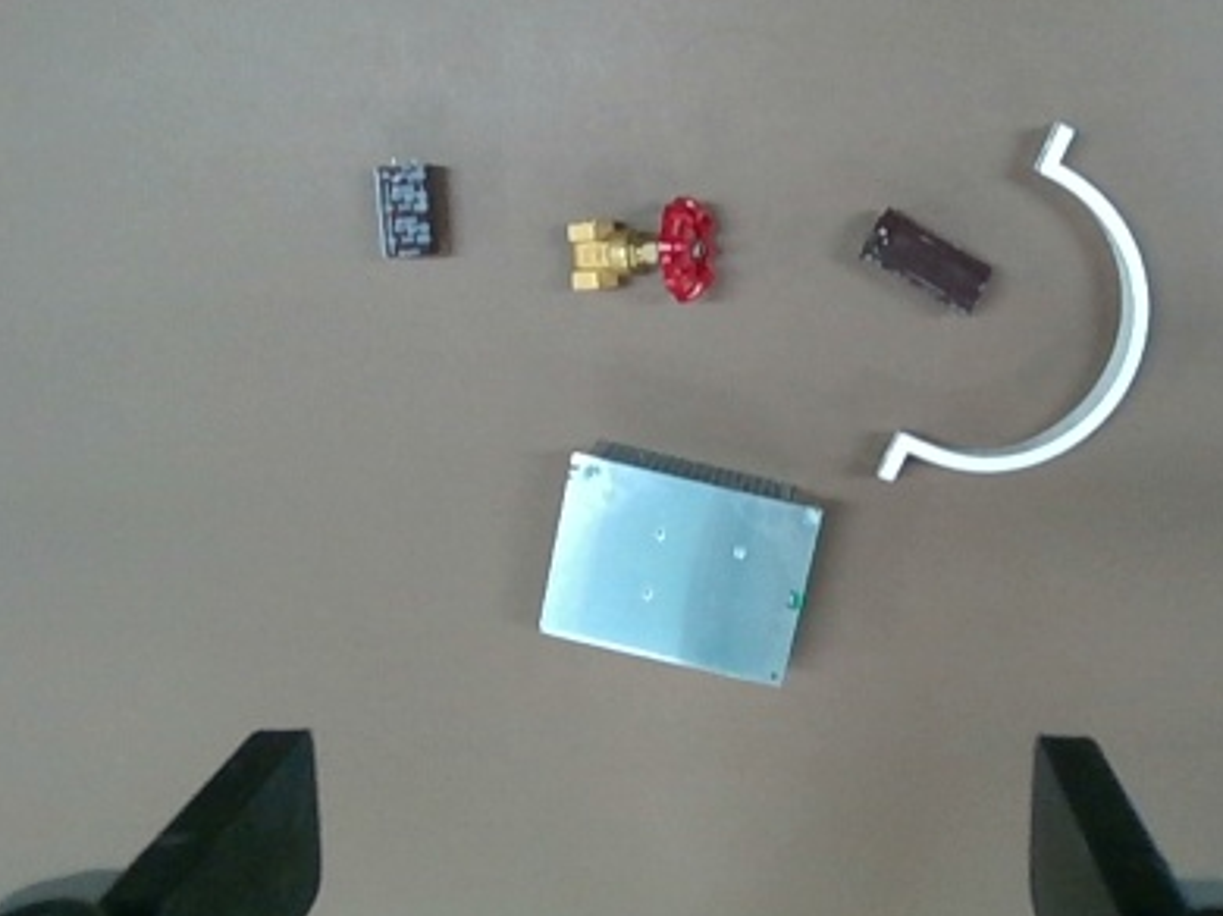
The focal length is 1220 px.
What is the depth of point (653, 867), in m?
0.690
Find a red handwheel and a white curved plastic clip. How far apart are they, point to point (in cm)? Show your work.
Red handwheel: pixel (688, 227), depth: about 59.5 cm
White curved plastic clip: pixel (1133, 283), depth: about 59.9 cm
Offset in the image plane: about 22.1 cm
Depth offset = 59.9 - 59.5 = 0.4 cm
Straight-line distance = sqrt(offset in the image plane^2 + depth offset^2) = sqrt(22.1^2 + 0.4^2) = 22.1 cm
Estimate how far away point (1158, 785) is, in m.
0.664
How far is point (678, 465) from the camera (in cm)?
64.7
